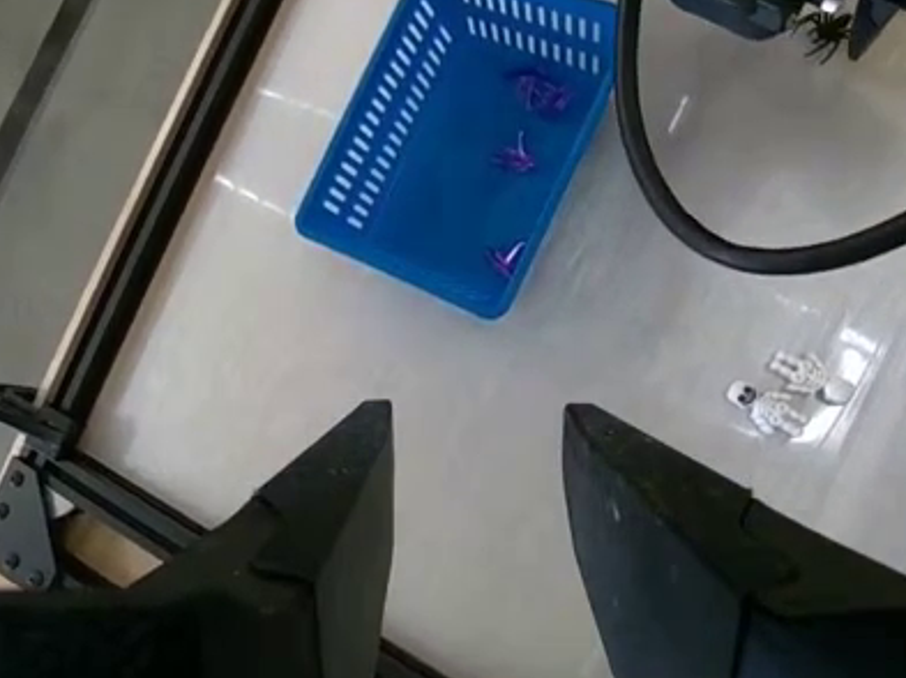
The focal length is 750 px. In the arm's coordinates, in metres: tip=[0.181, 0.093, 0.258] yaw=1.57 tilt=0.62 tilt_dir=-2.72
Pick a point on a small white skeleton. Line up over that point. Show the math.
Small white skeleton: pixel (771, 411)
Spot straight below the gripper: (594, 454)
Offset right in the image ≈ 0.080 m
Offset up in the image ≈ 0.019 m
Image right, in the arm's axes = (cos(yaw), sin(yaw)) = (cos(1.57), sin(1.57)) = (0.001, 1.000)
Image up, in the arm's axes = (-sin(yaw), cos(yaw)) = (-1.000, 0.001)
Move = offset right × image right + offset up × image up = 0.080 × (0.001, 1.000) + 0.019 × (-1.000, 0.001) = (-0.019, 0.080) m
Goal = tip + move = (0.181, 0.093) + (-0.019, 0.080) = (0.162, 0.173) m
Distance to move = √((-0.019)² + 0.080²) = 0.082 m
Lined up before moving (within 0.02 m)? 0.082 ≥ 0.02, so no
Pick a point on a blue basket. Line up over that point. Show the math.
Blue basket: pixel (476, 111)
Spot straight below the gripper: (594, 454)
Offset right in the image ≈ -0.051 m
Offset up in the image ≈ 0.181 m
Image right, in the arm's axes = (cos(yaw), sin(yaw)) = (cos(1.57), sin(1.57)) = (0.001, 1.000)
Image up, in the arm's axes = (-sin(yaw), cos(yaw)) = (-1.000, 0.001)
Move = offset right × image right + offset up × image up = -0.051 × (0.001, 1.000) + 0.181 × (-1.000, 0.001) = (-0.181, -0.051) m
Goal = tip + move = (0.181, 0.093) + (-0.181, -0.051) = (0.000, 0.042) m
Distance to move = √((-0.181)² + (-0.051)²) = 0.188 m
Lined up before moving (within 0.02 m)? 0.188 ≥ 0.02, so no
